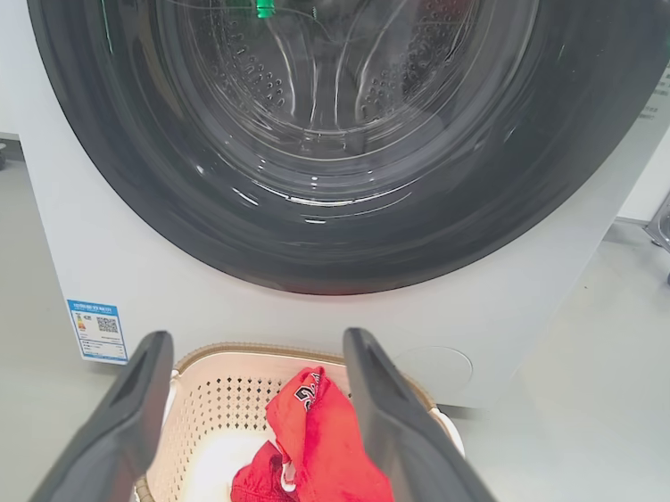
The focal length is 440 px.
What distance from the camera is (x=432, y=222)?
40.0 cm

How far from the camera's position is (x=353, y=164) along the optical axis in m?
0.410

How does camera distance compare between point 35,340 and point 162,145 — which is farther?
point 35,340

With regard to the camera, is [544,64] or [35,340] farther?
[35,340]

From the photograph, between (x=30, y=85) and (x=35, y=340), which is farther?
(x=35, y=340)

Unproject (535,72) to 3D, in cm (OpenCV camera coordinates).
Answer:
(14.4, -12.9, 35.7)

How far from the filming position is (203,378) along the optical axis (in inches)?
17.45

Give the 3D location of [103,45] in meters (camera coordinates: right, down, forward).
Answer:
(-0.175, -0.159, 0.318)

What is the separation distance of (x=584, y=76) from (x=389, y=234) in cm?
17.5

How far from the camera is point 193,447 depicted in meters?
0.435

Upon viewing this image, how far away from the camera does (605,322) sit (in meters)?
0.941

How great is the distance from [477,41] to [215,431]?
444 millimetres

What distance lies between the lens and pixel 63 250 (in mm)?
438

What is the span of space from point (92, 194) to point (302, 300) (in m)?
0.255

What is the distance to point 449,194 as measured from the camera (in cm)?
39.2

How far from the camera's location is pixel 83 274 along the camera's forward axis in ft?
1.505

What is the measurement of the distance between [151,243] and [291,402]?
0.223 m

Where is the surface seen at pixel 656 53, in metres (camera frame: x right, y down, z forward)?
(0.206, -0.127, 0.325)

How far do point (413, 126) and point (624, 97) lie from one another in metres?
0.144

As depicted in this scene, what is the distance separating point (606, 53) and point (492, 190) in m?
0.114

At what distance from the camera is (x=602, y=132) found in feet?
1.165
